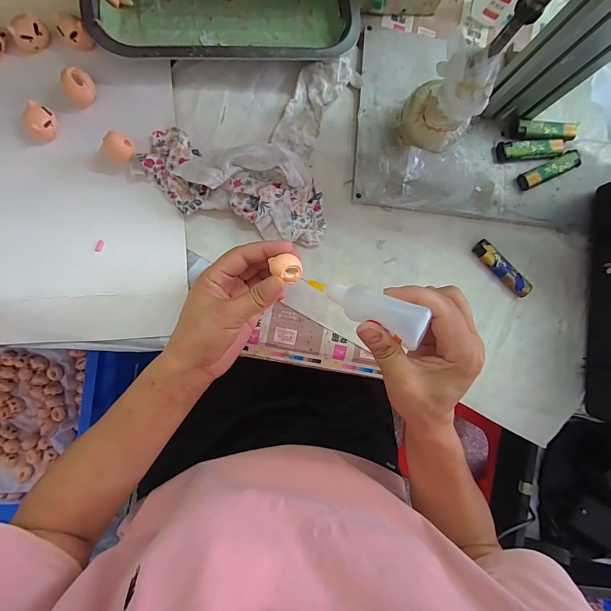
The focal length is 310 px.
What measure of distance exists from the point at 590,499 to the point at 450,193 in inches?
26.14

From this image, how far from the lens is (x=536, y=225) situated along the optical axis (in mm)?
379

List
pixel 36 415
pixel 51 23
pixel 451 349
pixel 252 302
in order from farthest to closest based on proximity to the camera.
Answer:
pixel 36 415 → pixel 51 23 → pixel 252 302 → pixel 451 349

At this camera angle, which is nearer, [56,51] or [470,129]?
[56,51]

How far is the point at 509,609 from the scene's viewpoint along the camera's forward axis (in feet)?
0.685

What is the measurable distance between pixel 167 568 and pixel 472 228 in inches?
16.34

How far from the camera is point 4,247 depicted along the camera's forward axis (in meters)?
0.299

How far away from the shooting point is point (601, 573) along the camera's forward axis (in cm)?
58.5

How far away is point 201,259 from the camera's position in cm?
32.3

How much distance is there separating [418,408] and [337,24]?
0.394 m

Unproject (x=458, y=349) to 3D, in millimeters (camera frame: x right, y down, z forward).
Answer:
(106, 31, 218)

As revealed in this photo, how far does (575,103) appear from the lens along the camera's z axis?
0.377m

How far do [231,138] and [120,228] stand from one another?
14.7cm

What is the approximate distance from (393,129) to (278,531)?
1.286 ft

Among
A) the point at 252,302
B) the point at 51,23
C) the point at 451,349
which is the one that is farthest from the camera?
the point at 51,23

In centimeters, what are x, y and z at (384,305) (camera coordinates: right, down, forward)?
(5.6, 0.0, 22.4)

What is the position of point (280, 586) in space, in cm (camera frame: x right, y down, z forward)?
(-1.6, 17.7, 19.7)

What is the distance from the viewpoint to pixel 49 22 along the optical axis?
29.5 cm

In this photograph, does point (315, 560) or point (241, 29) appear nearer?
point (315, 560)

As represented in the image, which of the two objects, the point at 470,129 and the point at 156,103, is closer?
the point at 156,103

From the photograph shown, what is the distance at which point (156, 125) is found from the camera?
1.038 feet

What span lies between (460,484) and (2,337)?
455 mm

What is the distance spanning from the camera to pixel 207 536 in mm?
209
